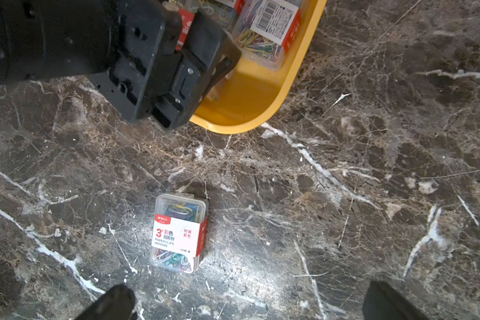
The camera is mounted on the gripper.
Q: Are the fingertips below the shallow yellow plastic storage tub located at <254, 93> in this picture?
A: Yes.
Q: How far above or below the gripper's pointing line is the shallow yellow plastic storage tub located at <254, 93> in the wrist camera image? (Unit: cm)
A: It's 3.1 centimetres up.
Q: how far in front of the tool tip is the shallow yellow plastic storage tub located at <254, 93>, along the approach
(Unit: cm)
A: 18.3 centimetres.
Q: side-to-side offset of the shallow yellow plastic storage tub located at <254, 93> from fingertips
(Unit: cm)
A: Should be 0.3 centimetres to the right.
